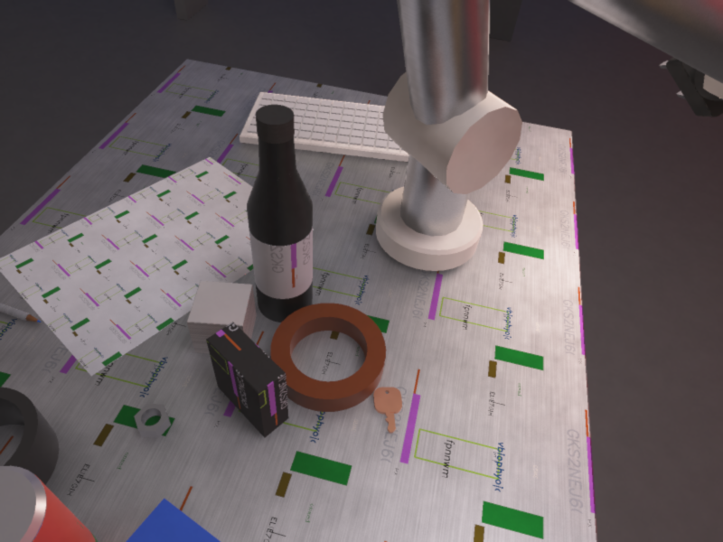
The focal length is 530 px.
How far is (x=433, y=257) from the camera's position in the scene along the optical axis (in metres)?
0.61

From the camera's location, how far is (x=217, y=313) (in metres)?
0.50

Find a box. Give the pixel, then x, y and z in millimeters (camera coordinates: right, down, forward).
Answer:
[248, 378], at (-90, 87, 424)

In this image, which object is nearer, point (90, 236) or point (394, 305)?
point (394, 305)

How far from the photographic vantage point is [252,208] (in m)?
0.47

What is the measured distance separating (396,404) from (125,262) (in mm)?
349

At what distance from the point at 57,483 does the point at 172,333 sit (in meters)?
0.17

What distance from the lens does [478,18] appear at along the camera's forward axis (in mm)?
426

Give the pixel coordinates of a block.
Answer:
[220,311]

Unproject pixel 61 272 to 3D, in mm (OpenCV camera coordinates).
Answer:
(-335, 2, 589)

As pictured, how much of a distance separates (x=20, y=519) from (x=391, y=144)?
0.62 metres

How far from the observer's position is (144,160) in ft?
2.42

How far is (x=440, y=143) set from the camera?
507 mm

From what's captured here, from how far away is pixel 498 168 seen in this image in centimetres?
56.2

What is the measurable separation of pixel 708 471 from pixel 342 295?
121.2 cm

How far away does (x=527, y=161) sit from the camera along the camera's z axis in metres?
0.80

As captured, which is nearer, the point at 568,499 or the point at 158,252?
the point at 568,499

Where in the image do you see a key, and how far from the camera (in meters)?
(388,404), 0.503 meters

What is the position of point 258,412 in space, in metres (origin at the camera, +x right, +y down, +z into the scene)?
(-0.086, 0.119, 0.444)

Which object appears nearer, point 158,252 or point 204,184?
point 158,252
